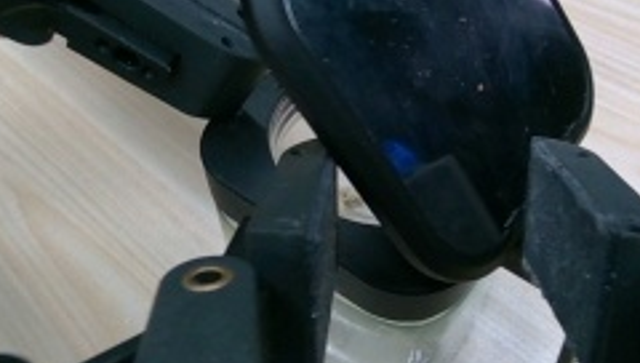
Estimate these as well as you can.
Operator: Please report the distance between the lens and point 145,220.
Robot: Maybe 23.0 centimeters.
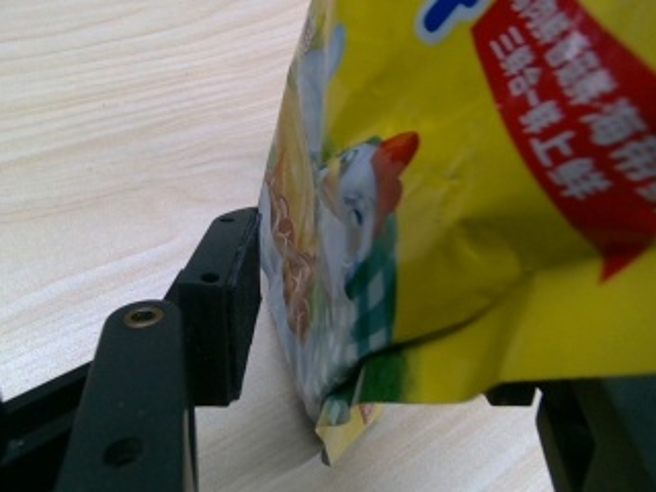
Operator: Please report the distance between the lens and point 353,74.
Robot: Maybe 7.6 centimeters.
